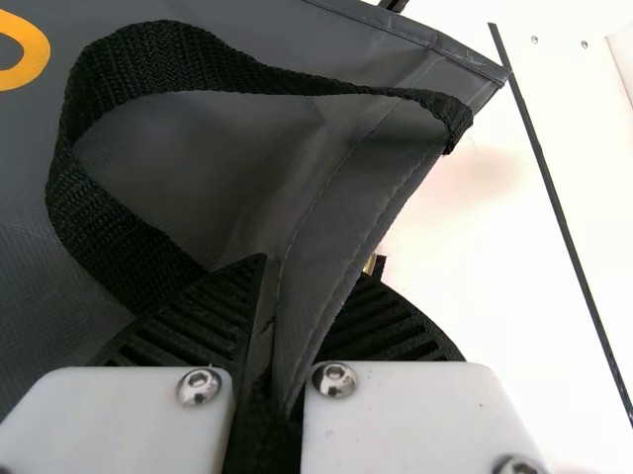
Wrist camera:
Prompt: please estimate depth for the point at x=548, y=157
Tell me briefly.
Response: The scene depth at the point at x=548, y=157 is 51.6 cm.

Prompt: Any idea how far the point at x=478, y=17 is from the point at x=355, y=55? Use a full sentence.
Response: From the point at x=478, y=17 to the point at x=355, y=55 it is 35.4 cm.

Prompt: Range to the point at x=355, y=55? Use a full sentence.
Response: The camera sees the point at x=355, y=55 at a depth of 27.5 cm.

Prompt: Does the point at x=478, y=17 appear closer to the camera than the point at x=483, y=268 in this picture?
Response: No

Prompt: I need the actual distance from the point at x=483, y=268 to the point at x=510, y=112, not the on-screen one. Use a full sentence.
Response: The distance of the point at x=483, y=268 from the point at x=510, y=112 is about 22.6 cm.

Prompt: How far does the point at x=510, y=112 lie from the point of view of this shot? Use a full sentence.
Response: As far as I can tell, the point at x=510, y=112 is 50.3 cm from the camera.

